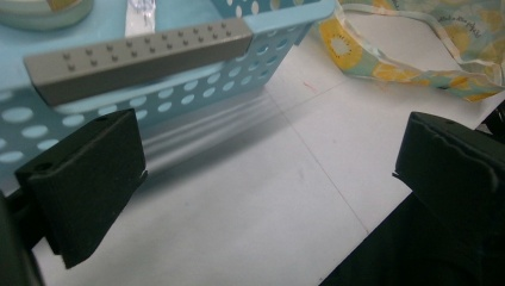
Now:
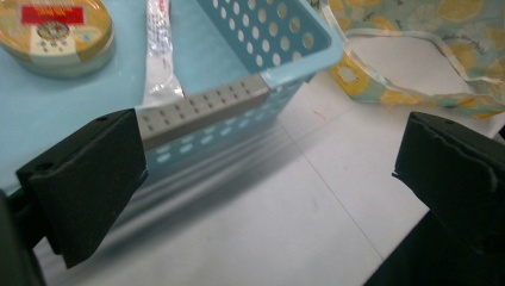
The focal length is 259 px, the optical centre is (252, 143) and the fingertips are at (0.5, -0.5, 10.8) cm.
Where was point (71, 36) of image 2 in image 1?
out of view
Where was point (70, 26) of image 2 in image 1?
out of view
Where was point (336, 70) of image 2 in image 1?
[328, 42]
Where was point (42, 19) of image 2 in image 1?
out of view
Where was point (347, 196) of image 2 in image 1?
[334, 168]
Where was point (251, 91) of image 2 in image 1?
[233, 33]
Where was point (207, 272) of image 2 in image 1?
[182, 237]
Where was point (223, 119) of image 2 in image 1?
[203, 67]
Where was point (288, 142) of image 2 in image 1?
[276, 112]
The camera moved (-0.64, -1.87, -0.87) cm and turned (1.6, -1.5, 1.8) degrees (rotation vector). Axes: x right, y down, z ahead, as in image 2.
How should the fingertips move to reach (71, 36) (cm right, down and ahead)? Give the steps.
Same point in image 1: out of view, so can't triangulate
Estimated depth ≈ 17.3 cm
Right of the camera ≈ -12.3 cm
Down from the camera ≈ -7.2 cm
Offset = (right, down, depth) - fingertips = (-12.3, -7.2, 17.3) - (0.5, -0.5, 10.8) = (-12.8, -6.7, 6.5) cm
Between the fingers? no
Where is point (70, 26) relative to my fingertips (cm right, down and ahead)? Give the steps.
Same point in image 1: out of view, so can't triangulate
Estimated depth ≈ 17.6 cm
Right of the camera = (x - centre x) × depth / focal length = (70 - 252) × 17.6 / 259 = -12.4 cm
Down from the camera = (y - centre y) × depth / focal length = (26 - 143) × 17.6 / 259 = -8.0 cm
Offset = (right, down, depth) - fingertips = (-12.4, -8.0, 17.6) - (0.5, -0.5, 10.8) = (-12.9, -7.5, 6.8) cm
Between the fingers? no
